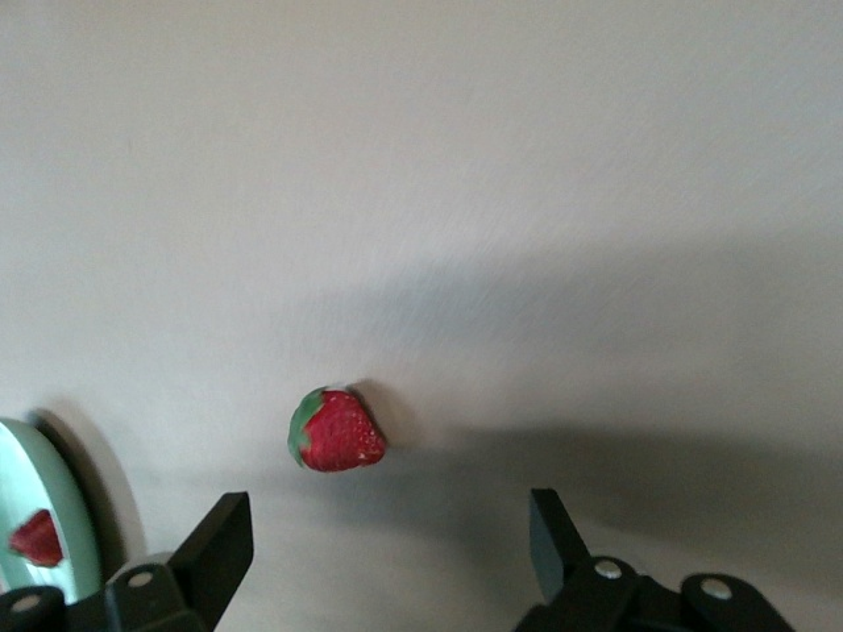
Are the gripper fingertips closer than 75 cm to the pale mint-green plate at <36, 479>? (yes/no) Yes.
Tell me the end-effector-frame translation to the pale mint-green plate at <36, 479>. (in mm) left by 281, then down by 87, then forward by 211
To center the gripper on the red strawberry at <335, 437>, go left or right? left
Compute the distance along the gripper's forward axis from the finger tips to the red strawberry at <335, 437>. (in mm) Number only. 37
